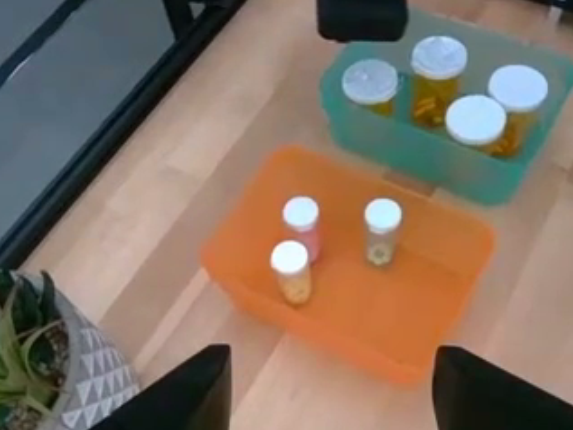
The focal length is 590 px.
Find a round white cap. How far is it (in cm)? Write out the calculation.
Pixel: (519, 85)
Endpoints: (488, 88), (548, 88)
Apparent size = 548 - 488 = 60 px
Physical size ~ 4.6 cm
Distance = focal length * physical size / apparent size = 590 * 4.6 / 60 = 45.2 cm
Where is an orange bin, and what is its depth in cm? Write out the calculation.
Pixel: (378, 313)
Endpoints: (236, 204), (462, 314)
Apparent size = sqrt((462 - 236)**2 + (314 - 204)**2) = 251 px
Physical size ~ 19.6 cm
Distance = focal length * physical size / apparent size = 590 * 19.6 / 251 = 46.1 cm
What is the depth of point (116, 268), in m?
0.510
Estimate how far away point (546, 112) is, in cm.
46.3
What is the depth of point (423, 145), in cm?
47.0
